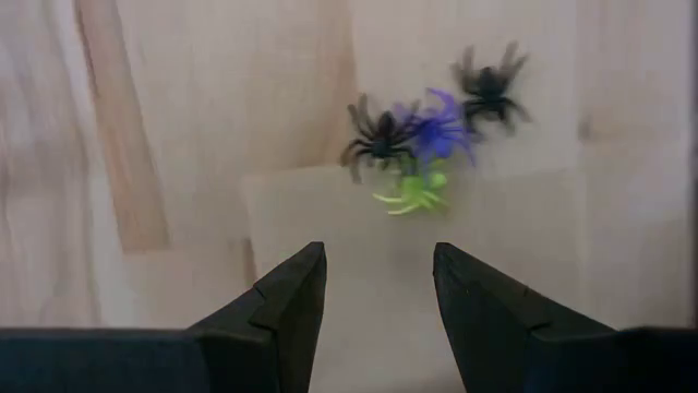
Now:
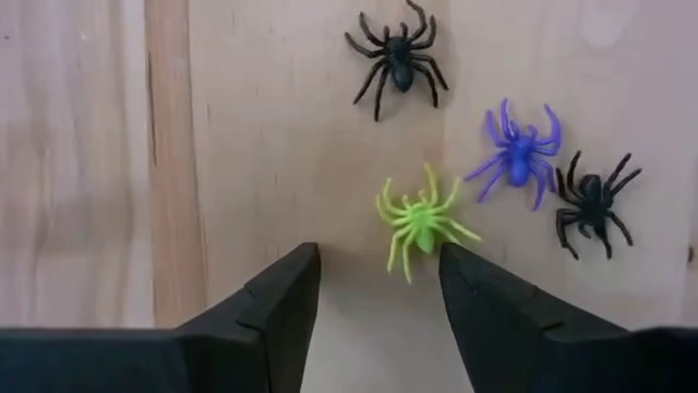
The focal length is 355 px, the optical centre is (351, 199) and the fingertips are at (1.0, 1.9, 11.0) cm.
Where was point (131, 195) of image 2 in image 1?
[81, 134]
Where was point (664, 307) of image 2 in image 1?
[569, 179]
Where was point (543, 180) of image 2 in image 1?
[444, 75]
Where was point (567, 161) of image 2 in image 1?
[461, 56]
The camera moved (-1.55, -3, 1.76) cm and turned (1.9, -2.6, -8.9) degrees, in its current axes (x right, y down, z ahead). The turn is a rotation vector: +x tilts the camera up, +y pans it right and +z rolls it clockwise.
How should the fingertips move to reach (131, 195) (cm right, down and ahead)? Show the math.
Same point in image 1: (81, 134)
Lens distortion: small
Without the rotation = (81, 134) rotated by (-1.9, 2.6, 8.9) degrees = (119, 110)
Disparity in y = 110 − 195 = -85 px
Pixels from centre = 110 − 199 = -89 px
Depth = (focal length × move down − pixels from centre × move ahead) ÷ disparity = (355 × (-3) − (-89) × 1.76) ÷ (-85) = (-1065 − (-156.64)) ÷ (-85) = -908.36 ÷ (-85) = 10.7 cm
Right of the camera = (x − centre x) × depth ÷ focal length = (131 − 351) × 10.7 ÷ 355 = -6.6 cm
Down from the camera = (y − centre y) × depth ÷ focal length = (195 − 199) × 10.7 ÷ 355 = -0.1 cm
Offset = (right, down, depth) − fingertips = (-6.6, -0.1, 10.7) − (1.0, 1.9, 11.0) = (-7.6, -2.0, -0.3) cm
Between the fingers? no
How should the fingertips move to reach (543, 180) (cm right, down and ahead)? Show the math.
Same point in image 1: (444, 75)
Lens distortion: small
Without the rotation = (444, 75) rotated by (-1.9, 2.6, 8.9) degrees = (478, 103)
Disparity in y = 103 − 180 = -77 px
Pixels from centre = 103 − 199 = -96 px
Depth = (focal length × move down − pixels from centre × move ahead) ÷ disparity = (355 × (-3) − (-96) × 1.76) ÷ (-77) = (-1065 − (-168.96)) ÷ (-77) = -896.04 ÷ (-77) = 11.6 cm
Right of the camera = (x − centre x) × depth ÷ focal length = (543 − 351) × 11.6 ÷ 355 = 6.3 cm
Down from the camera = (y − centre y) × depth ÷ focal length = (180 − 199) × 11.6 ÷ 355 = -0.6 cm
Offset = (right, down, depth) − fingertips = (6.3, -0.6, 11.6) − (1.0, 1.9, 11.0) = (5.3, -2.5, 0.6) cm
Between the fingers? no
